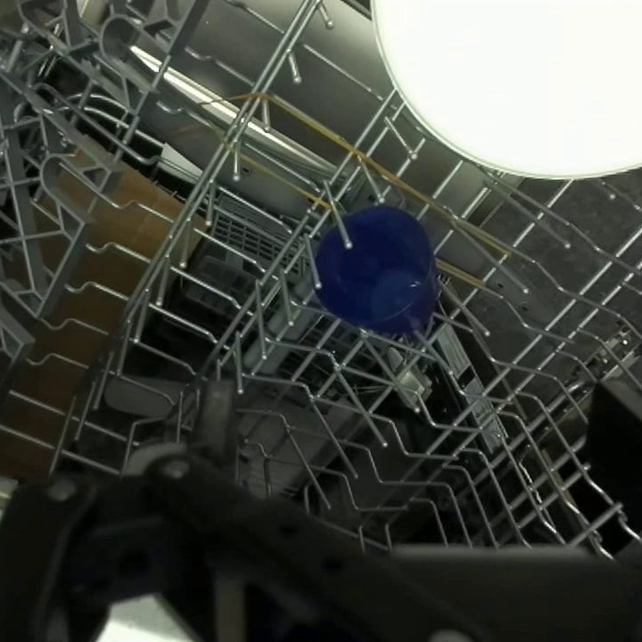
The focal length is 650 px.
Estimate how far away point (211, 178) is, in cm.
41.3
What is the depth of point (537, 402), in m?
0.557
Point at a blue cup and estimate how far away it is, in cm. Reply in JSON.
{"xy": [375, 268], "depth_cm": 41.1}
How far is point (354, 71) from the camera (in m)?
0.415
